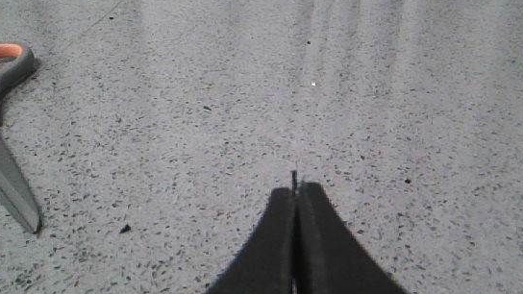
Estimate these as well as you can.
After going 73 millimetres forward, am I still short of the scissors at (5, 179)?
Yes.
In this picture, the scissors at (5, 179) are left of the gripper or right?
Left.
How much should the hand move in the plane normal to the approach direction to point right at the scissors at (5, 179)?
135 millimetres to the left, 43 millimetres down.
